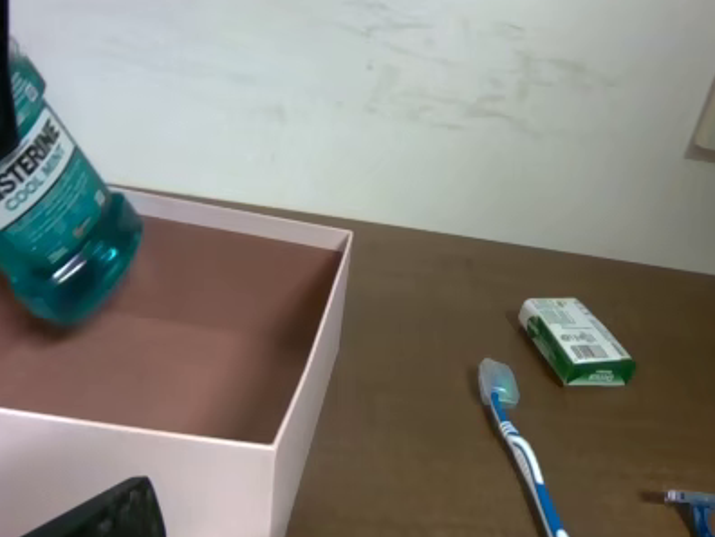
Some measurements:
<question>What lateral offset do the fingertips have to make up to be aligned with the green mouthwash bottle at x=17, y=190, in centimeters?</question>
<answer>left by 19.6 cm</answer>
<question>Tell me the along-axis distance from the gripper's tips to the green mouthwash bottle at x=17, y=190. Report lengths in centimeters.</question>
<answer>18.8 cm</answer>
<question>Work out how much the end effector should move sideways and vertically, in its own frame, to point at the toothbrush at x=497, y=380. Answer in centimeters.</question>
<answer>right by 3.5 cm, down by 14.6 cm</answer>
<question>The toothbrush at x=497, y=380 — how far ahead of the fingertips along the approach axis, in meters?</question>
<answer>0.265 m</answer>
